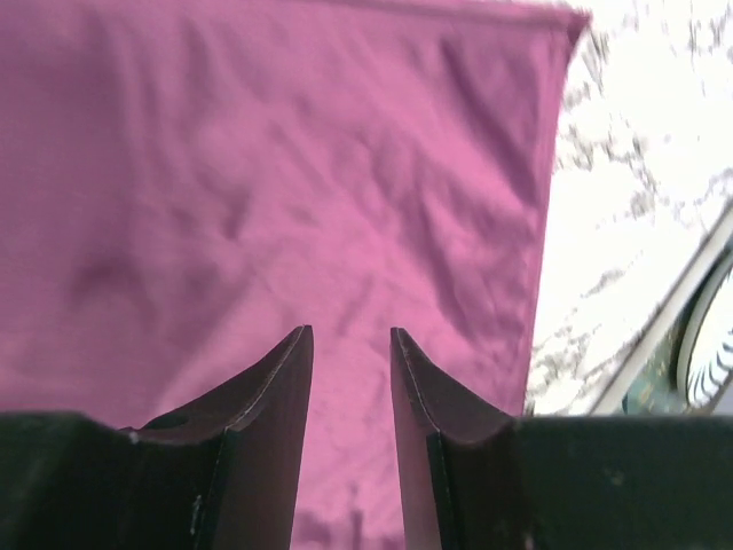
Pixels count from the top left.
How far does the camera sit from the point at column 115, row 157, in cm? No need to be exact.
approx. 15 cm
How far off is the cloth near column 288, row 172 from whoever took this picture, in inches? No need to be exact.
approx. 7 in
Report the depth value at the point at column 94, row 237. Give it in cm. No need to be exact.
approx. 15 cm
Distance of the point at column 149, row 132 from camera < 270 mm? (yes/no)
yes
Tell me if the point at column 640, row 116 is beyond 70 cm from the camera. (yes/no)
no
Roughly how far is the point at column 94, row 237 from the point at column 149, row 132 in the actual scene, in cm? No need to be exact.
approx. 4 cm
